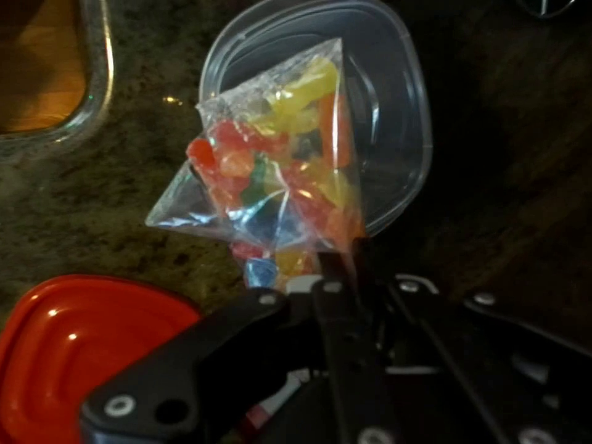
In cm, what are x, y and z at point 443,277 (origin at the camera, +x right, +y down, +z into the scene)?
(15.6, 6.0, 49.9)

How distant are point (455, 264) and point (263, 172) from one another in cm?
38.4

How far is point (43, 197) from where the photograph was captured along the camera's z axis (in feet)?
1.006

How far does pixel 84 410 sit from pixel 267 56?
1.004 feet

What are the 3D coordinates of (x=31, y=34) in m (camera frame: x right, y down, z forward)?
(-0.598, -0.423, 0.979)

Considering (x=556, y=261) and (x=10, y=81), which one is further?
(x=10, y=81)

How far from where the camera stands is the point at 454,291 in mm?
512

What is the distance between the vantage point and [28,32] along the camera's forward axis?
97.6 centimetres

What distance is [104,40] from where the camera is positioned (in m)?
0.306

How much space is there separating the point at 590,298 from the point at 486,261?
0.209 metres

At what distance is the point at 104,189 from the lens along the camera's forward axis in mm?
324

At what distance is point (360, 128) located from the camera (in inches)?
14.89

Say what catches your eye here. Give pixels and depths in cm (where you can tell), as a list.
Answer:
- bowl (398, 110): 34.5 cm
- clear plastic bag (281, 166)

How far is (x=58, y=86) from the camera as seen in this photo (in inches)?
40.01

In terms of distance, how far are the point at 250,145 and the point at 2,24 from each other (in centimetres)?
108.2

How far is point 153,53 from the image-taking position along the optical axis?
0.319 metres

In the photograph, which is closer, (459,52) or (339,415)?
(339,415)

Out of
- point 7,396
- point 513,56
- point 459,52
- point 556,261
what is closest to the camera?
point 7,396
